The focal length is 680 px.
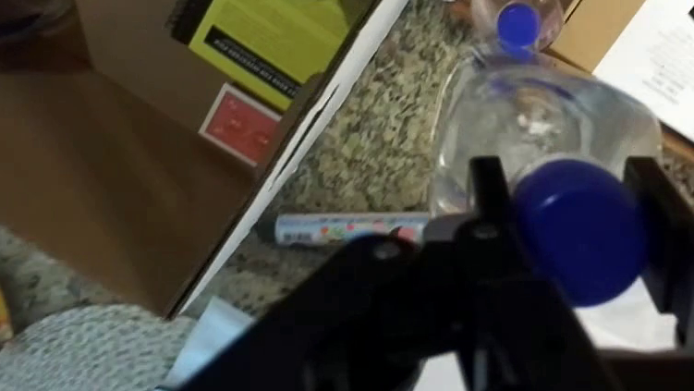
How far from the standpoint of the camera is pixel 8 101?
62.7cm

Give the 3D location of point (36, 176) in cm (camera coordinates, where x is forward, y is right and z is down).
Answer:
(57.1, -23.8, -1.7)

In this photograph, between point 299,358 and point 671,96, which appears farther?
point 671,96

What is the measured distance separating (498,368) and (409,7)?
0.59 metres

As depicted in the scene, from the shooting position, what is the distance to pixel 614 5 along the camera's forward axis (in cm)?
56.9

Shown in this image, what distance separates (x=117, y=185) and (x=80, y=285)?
5.93 inches

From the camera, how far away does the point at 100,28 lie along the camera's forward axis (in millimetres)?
713

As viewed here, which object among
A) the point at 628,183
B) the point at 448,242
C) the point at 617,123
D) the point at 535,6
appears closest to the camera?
the point at 448,242

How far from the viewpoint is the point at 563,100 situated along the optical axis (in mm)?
204

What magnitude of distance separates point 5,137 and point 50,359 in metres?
0.27

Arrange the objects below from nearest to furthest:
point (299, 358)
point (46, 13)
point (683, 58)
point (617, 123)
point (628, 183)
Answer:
point (299, 358)
point (628, 183)
point (617, 123)
point (683, 58)
point (46, 13)

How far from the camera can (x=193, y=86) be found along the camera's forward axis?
71.4 centimetres

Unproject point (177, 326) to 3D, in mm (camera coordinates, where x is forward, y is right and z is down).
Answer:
(707, -161, 127)

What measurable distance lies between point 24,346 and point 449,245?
719 mm

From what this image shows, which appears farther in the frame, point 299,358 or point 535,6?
point 535,6

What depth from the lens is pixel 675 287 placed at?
0.13 metres

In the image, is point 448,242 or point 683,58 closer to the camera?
point 448,242

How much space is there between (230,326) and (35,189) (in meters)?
0.22

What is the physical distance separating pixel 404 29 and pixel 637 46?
0.726 ft

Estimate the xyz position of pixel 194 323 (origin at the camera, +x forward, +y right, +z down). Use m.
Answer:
(0.700, -0.144, 0.123)

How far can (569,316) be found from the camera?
94 mm

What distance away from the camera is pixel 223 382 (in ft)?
0.31

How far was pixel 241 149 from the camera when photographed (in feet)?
2.36
